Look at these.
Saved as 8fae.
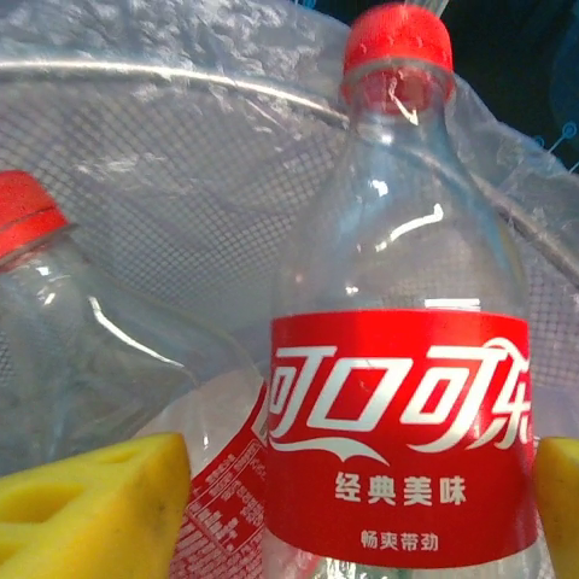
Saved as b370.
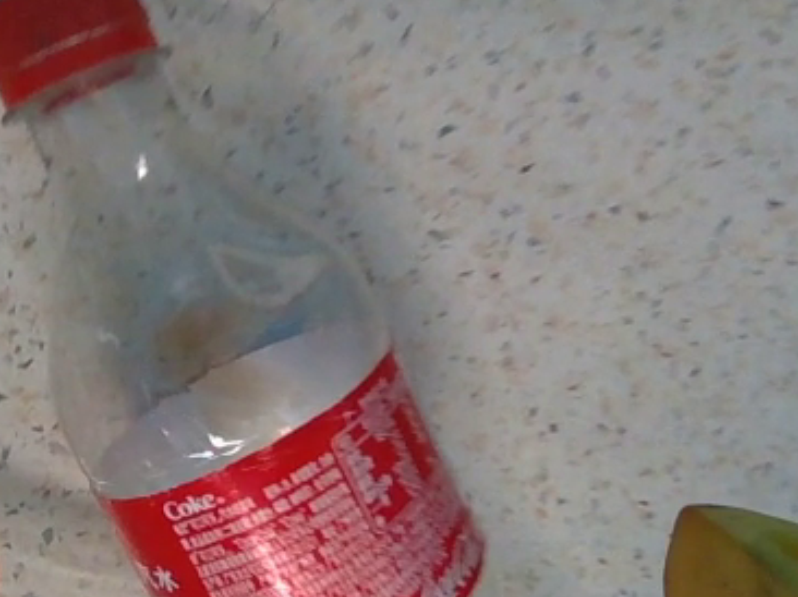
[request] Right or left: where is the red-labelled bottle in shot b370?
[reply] left
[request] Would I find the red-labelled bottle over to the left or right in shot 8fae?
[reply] right
